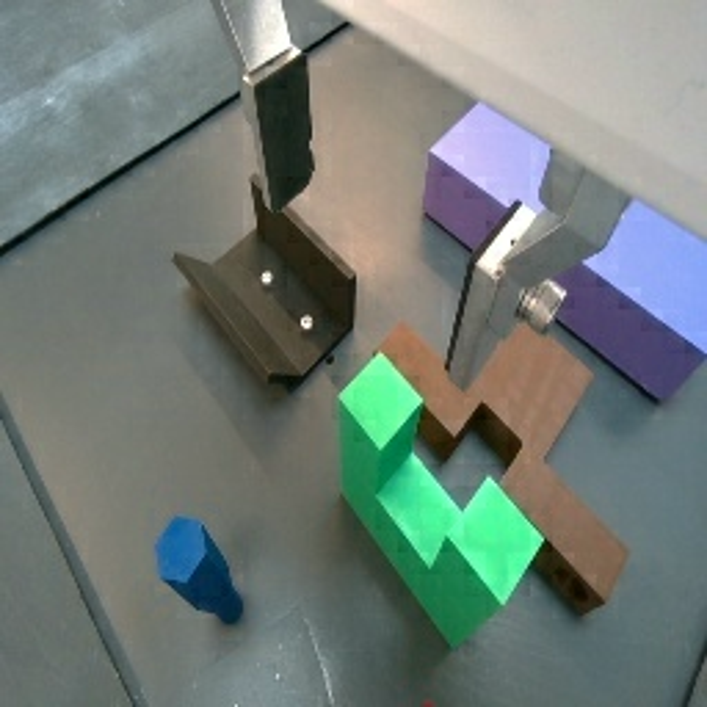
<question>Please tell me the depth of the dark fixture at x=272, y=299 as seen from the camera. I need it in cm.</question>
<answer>That's 36.0 centimeters.</answer>
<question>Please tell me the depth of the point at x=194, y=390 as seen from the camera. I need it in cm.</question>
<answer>That's 32.9 centimeters.</answer>
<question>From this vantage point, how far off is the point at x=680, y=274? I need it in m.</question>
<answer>Its depth is about 0.307 meters.</answer>
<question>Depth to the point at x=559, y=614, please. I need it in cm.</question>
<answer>Maybe 26.3 centimeters.</answer>
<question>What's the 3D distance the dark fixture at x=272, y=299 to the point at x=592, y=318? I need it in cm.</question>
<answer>It comes to 25.4 centimeters.</answer>
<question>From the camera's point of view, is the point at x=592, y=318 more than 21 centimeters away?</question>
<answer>yes</answer>
